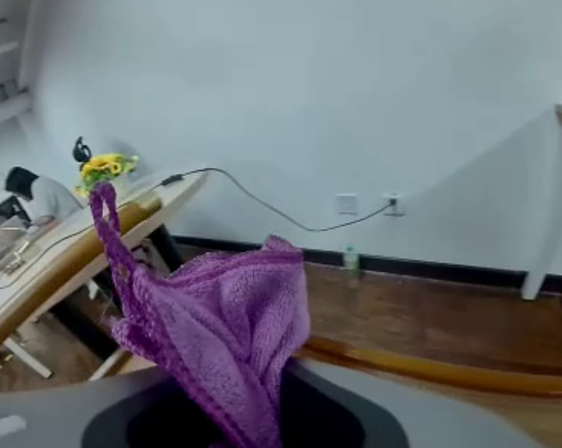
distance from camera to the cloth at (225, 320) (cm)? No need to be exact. ~8 centimeters
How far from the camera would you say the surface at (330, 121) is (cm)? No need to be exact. ~83 centimeters
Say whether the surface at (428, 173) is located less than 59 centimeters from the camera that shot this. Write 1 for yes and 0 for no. 0
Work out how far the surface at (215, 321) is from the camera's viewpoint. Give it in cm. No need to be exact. ~8 centimeters
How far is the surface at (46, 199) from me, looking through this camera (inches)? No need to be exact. ~43 inches
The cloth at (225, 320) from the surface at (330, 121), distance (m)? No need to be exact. ~0.88 meters
